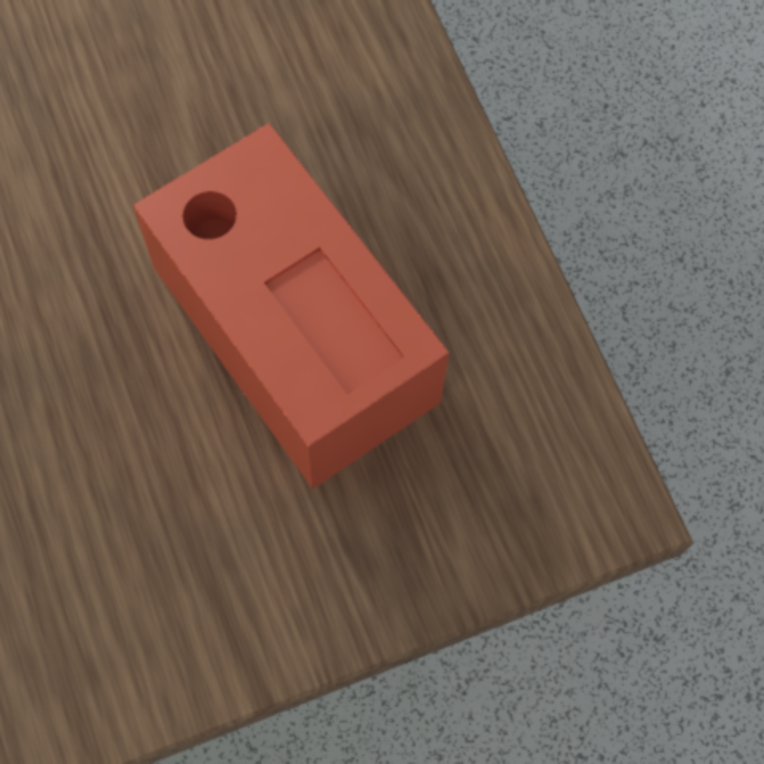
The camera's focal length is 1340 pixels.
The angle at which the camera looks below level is 70°.
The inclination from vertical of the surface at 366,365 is 90°.
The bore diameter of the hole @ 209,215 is 1.1 inches.
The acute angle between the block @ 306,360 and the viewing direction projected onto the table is 38°.
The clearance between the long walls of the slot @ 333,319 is 1.4 inches.
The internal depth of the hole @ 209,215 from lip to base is 1.2 inches.
